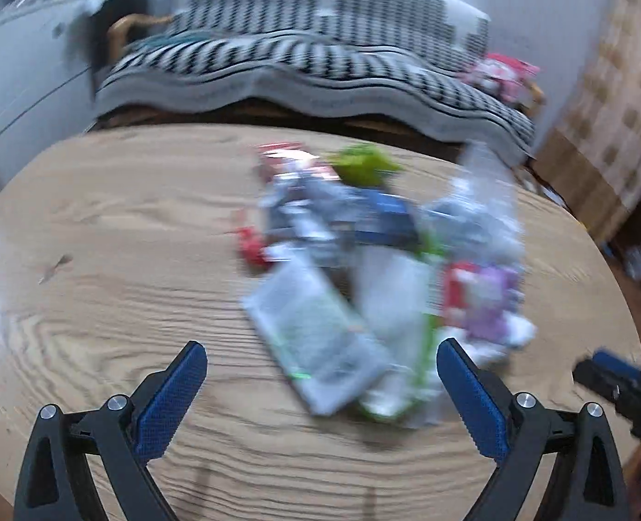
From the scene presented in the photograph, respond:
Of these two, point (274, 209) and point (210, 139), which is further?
point (210, 139)

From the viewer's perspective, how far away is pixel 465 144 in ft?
2.87

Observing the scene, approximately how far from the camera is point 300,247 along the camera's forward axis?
0.21 m

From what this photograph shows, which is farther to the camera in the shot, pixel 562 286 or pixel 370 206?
pixel 562 286

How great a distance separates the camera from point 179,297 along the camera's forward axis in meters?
0.20

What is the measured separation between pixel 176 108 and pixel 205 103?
0.344ft

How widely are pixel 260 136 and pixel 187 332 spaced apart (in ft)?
0.98

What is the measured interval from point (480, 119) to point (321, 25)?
79.1 centimetres

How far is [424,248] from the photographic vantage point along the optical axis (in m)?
0.19

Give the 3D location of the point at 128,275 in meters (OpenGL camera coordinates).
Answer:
(-0.166, -0.013, -0.206)

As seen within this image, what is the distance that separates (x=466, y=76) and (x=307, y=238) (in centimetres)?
129.0

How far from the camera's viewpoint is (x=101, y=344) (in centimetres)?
16.3

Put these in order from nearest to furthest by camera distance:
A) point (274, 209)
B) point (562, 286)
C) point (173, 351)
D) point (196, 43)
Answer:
point (173, 351)
point (274, 209)
point (562, 286)
point (196, 43)

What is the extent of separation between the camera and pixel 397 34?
97.4 cm

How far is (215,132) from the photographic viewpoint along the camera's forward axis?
373mm

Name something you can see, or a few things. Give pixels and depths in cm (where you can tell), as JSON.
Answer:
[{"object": "wooden table", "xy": [100, 258], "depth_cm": 20.9}, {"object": "flat clear packet", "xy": [318, 337]}]

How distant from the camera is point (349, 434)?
0.533 feet

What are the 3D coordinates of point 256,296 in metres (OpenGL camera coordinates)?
(-0.045, -0.025, -0.199)
